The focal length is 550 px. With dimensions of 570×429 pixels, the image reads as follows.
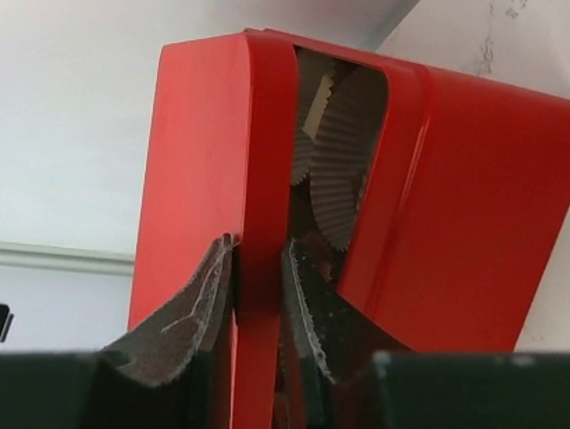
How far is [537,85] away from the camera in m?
0.178

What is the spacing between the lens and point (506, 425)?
1.29 inches

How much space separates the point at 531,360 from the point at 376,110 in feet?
0.406

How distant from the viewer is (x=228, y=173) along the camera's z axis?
143 millimetres

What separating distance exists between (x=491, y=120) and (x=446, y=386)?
12.6cm

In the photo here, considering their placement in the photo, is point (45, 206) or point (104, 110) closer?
point (104, 110)

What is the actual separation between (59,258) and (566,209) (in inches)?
30.75

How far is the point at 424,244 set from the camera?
0.155m

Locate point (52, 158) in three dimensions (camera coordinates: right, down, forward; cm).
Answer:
(-22.2, -5.4, 50.7)

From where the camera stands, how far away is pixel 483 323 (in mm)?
171

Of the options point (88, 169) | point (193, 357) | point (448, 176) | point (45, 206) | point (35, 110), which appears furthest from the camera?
point (45, 206)

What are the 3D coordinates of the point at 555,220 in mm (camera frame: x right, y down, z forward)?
(80, 2, 162)

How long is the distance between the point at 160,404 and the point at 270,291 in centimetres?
8.9

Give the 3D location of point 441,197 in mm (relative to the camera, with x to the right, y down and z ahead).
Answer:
(43, -5, 150)

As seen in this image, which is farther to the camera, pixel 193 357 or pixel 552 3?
pixel 552 3

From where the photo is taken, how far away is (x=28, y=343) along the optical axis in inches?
30.97

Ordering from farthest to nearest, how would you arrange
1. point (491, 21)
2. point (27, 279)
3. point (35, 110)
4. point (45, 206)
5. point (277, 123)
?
point (27, 279), point (45, 206), point (35, 110), point (491, 21), point (277, 123)

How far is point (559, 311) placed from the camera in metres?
0.163

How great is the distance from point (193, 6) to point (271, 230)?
222 mm

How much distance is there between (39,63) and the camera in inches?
14.12

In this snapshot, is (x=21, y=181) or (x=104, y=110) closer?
(x=104, y=110)

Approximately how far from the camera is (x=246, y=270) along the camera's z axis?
0.435 feet

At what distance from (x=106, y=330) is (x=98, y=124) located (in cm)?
47.5
